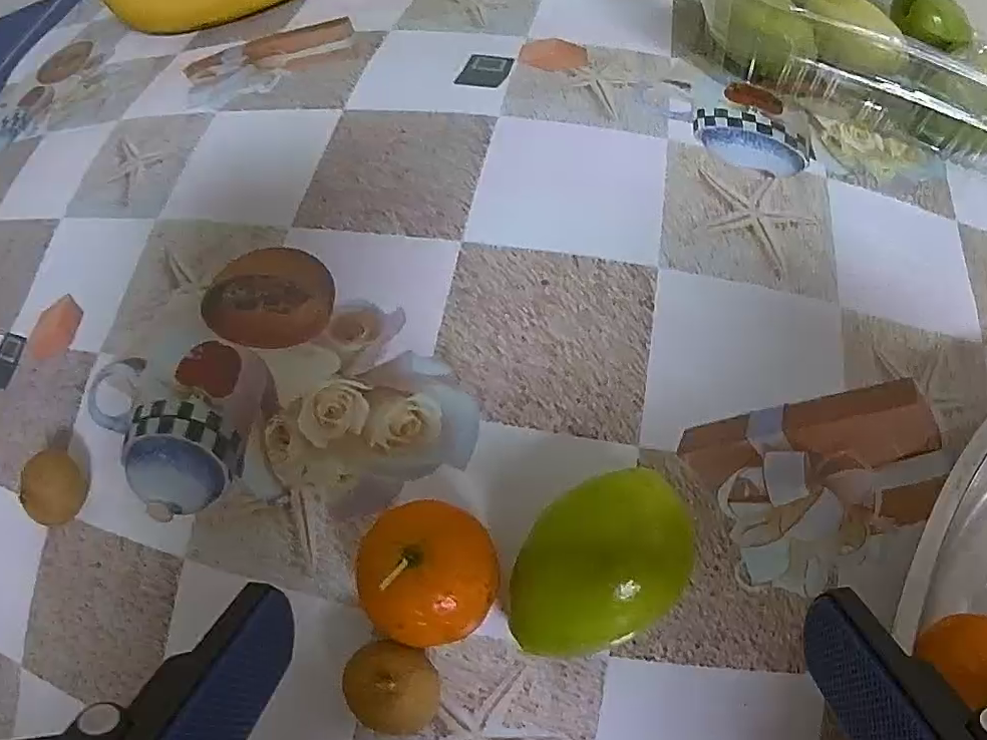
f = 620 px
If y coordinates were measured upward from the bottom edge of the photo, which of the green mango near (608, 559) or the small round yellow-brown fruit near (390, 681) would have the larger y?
the green mango
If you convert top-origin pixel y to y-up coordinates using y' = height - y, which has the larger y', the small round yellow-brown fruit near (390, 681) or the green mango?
the green mango
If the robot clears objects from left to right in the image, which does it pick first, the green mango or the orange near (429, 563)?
the orange
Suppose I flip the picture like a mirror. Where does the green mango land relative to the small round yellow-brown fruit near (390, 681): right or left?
left
